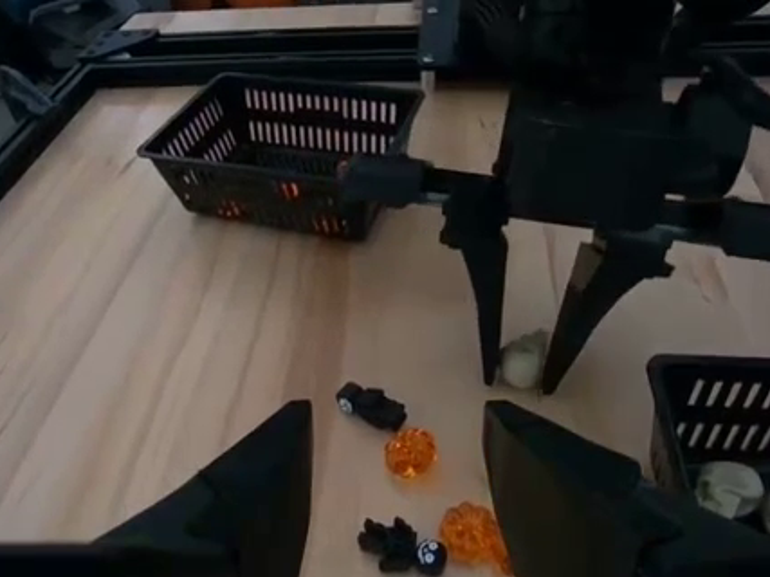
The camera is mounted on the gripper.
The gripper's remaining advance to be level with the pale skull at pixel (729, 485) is 9.2 cm.
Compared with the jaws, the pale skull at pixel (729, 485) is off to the right.
